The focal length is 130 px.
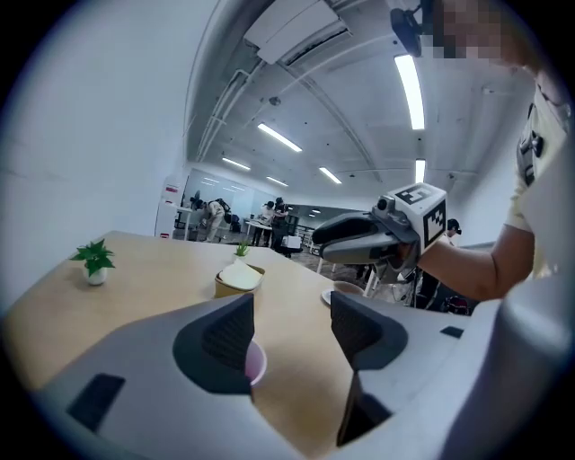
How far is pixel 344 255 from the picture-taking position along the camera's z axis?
0.16 m

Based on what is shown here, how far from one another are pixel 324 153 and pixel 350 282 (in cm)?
394.3

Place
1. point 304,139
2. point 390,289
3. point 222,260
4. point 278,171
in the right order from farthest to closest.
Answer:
point 278,171, point 304,139, point 390,289, point 222,260

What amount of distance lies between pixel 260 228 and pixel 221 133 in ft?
11.77

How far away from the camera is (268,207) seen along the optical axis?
404.1cm

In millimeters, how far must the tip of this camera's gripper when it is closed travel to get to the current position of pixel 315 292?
433

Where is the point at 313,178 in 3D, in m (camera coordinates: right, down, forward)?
(1.005, -2.259, 5.963)

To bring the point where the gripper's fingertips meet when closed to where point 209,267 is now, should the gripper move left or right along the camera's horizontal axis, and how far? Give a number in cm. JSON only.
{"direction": "left", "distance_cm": 31.7}

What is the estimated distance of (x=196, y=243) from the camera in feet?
2.25

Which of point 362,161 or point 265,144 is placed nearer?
point 362,161

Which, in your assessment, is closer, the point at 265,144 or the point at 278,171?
the point at 265,144

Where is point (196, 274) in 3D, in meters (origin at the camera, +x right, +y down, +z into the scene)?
(-0.311, 0.155, 0.379)

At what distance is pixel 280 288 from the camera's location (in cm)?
45.5

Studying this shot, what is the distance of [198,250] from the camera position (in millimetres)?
590

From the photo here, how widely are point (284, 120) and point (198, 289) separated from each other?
4.02 meters

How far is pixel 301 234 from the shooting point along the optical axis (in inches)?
241.81

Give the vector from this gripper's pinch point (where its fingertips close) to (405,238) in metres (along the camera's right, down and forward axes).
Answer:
(0.134, -0.040, 0.029)

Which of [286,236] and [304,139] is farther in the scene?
[304,139]

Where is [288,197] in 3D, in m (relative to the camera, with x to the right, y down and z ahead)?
(-0.110, -1.450, 6.364)

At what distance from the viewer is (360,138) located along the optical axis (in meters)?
2.79

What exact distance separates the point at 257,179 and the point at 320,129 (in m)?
3.47

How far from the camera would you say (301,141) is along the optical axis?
12.468 feet

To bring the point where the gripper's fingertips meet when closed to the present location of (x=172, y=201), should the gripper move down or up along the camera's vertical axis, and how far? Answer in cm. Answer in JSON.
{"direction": "up", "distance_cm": 48.2}

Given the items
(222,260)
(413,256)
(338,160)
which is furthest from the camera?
(338,160)

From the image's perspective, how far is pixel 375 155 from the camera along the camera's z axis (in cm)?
322.2

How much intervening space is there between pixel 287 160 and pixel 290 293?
5.59 meters

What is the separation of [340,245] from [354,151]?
4428mm
